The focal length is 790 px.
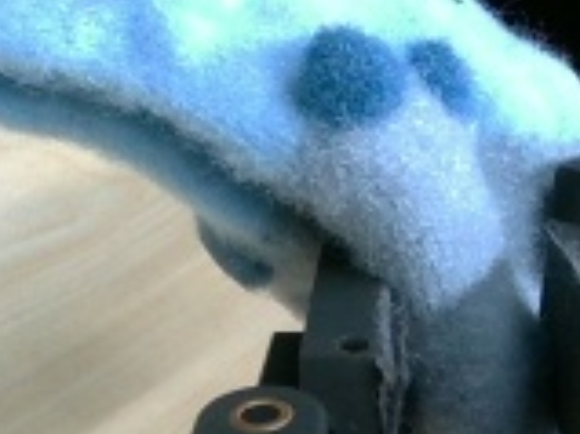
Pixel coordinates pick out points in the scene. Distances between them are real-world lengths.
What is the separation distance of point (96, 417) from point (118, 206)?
74 mm

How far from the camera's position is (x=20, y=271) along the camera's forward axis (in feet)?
0.77

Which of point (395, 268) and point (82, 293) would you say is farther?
point (82, 293)

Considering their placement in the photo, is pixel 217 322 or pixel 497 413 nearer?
pixel 497 413

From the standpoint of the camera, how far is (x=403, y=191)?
0.283 ft

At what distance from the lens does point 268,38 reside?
0.291 ft

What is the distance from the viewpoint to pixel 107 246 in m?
0.26

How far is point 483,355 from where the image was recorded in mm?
89

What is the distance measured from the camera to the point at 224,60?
0.09m

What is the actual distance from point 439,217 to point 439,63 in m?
0.02

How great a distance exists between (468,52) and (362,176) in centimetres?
2.5

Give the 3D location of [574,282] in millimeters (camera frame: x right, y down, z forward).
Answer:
(31, 7, 82)

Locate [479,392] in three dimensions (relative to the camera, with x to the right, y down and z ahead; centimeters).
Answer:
(2.2, 2.0, 8.8)

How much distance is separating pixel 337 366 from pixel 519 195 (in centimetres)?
4.2

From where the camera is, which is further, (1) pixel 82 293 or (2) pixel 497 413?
(1) pixel 82 293

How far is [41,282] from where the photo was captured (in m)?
0.24

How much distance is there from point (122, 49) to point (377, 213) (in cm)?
3.1

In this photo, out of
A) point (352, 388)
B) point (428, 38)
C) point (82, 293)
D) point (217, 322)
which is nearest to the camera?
point (352, 388)

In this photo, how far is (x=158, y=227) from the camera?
0.911ft

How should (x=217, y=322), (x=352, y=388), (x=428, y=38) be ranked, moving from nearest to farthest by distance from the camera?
(x=352, y=388), (x=428, y=38), (x=217, y=322)

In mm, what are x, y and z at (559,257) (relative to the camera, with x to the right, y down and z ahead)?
(31, 5, 88)

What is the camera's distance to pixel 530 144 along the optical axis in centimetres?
10.0
